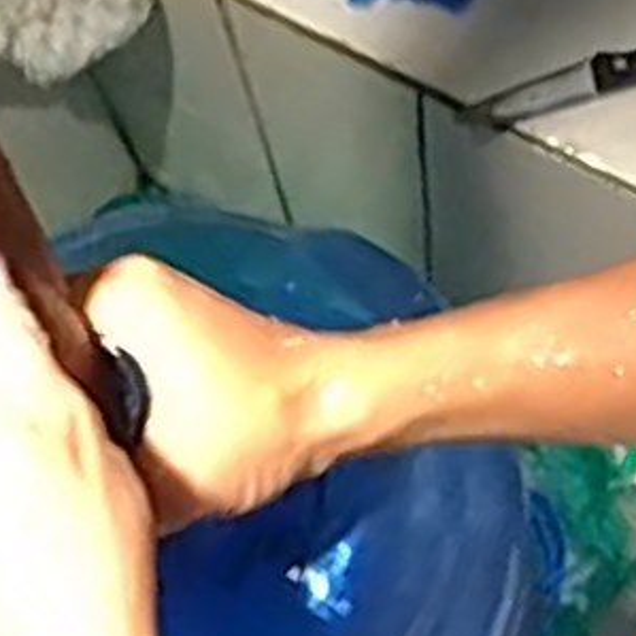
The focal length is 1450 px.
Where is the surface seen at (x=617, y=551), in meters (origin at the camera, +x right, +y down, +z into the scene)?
(0.201, 0.157, 0.963)

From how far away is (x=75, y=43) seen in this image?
75.8cm

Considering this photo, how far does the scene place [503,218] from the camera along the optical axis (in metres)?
0.812

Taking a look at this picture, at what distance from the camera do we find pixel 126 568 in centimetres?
33.8

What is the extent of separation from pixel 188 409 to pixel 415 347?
0.072m

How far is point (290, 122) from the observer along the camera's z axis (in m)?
0.946

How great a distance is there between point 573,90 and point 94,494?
410 mm

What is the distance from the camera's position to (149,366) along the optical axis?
43.9 cm

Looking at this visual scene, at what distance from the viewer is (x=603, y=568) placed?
961mm

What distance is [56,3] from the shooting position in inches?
29.58

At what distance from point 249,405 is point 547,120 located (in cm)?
30.6

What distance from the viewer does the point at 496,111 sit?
0.694 meters

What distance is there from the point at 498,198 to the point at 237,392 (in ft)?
1.277

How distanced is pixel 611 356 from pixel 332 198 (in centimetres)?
54.8

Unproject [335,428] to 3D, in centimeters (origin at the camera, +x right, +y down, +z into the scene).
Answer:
(0.6, 3.4, 45.3)

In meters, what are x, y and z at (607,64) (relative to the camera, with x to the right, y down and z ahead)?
(0.139, -0.122, 0.686)

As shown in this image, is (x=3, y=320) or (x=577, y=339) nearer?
(x=3, y=320)

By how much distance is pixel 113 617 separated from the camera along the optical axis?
33.2 cm
